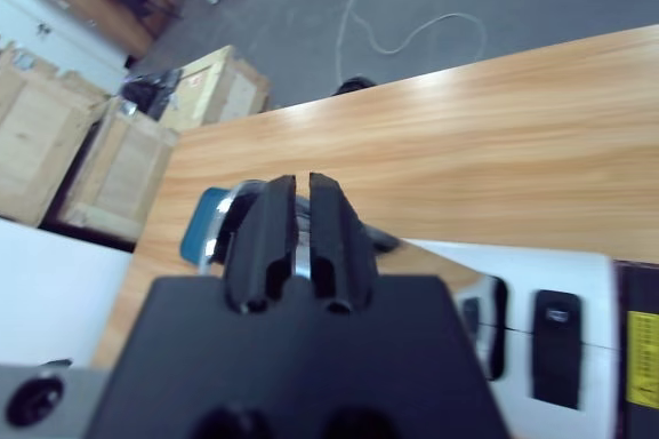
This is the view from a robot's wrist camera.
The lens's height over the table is 0.42 m.
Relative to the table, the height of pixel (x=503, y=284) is 0.22 m.
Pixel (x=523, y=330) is 0.22 m above the table.
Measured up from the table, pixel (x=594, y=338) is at 0.22 m.
